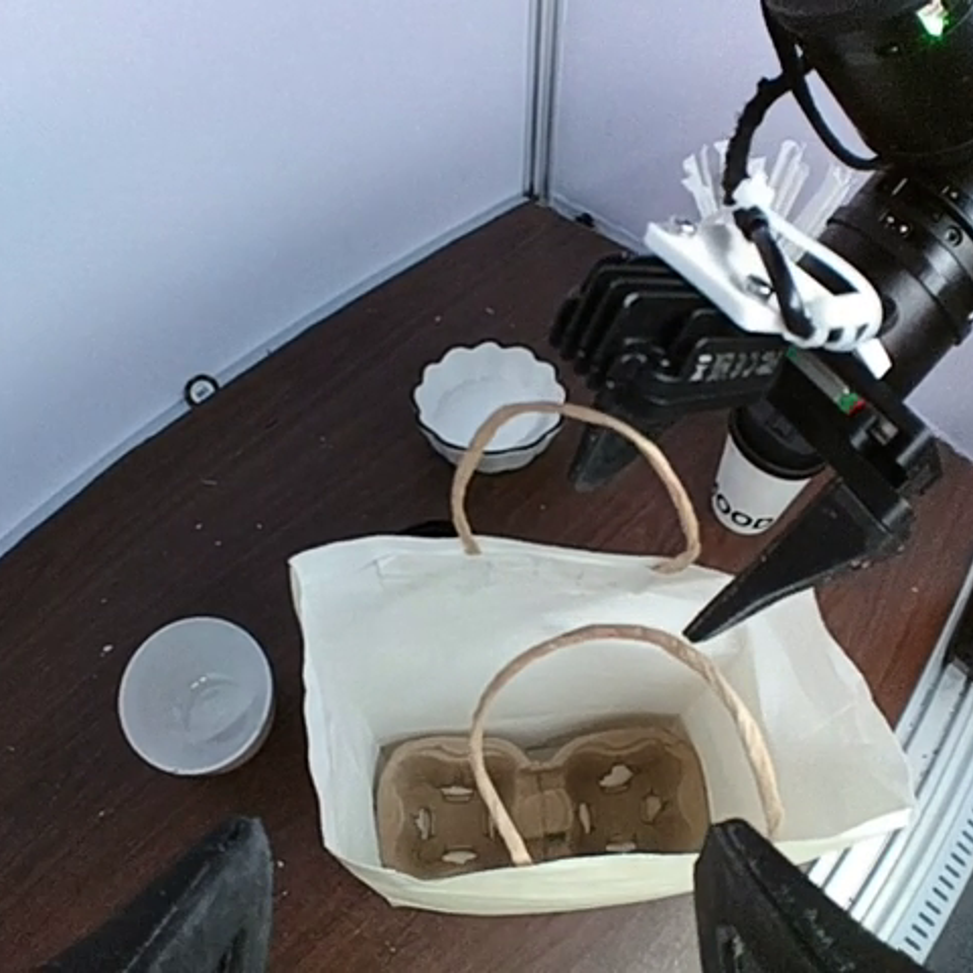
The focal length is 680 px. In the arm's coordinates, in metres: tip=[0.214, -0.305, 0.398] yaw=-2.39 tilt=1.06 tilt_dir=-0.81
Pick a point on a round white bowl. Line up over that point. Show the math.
Round white bowl: pixel (197, 694)
Where the gripper would land: (491, 924)
Gap right in the image: about -0.222 m
Gap up in the image: about 0.154 m
Image right, in the arm's axes = (cos(yaw), sin(yaw)) = (cos(-2.39), sin(-2.39)) = (-0.731, -0.683)
Image up, in the arm's axes = (-sin(yaw), cos(yaw)) = (0.683, -0.731)
Move = gap right * image right + gap up * image up = -0.222 * (-0.731, -0.683) + 0.154 * (0.683, -0.731) = (0.267, 0.039) m
Target = tip + move = (0.214, -0.305) + (0.267, 0.039) = (0.481, -0.266) m
Length of the move = sqrt(0.267^2 + 0.039^2) = 0.270 m
Lined up before the move (within 0.02 m)? 0.270 >= 0.02, so no
